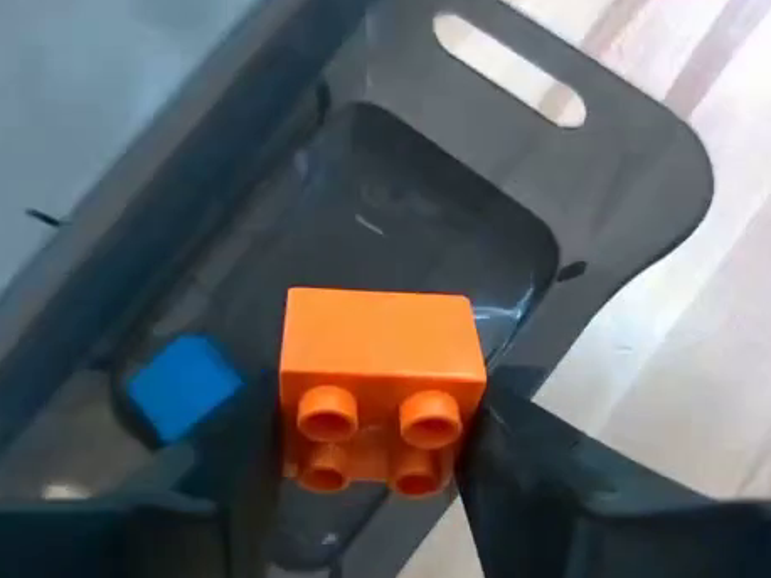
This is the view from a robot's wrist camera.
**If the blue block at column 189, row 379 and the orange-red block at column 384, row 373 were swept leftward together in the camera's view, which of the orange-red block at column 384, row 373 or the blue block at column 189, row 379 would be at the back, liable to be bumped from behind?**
The orange-red block

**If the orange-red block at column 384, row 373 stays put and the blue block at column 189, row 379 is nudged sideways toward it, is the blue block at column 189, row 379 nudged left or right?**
Right

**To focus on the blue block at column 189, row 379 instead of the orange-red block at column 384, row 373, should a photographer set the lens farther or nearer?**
Farther

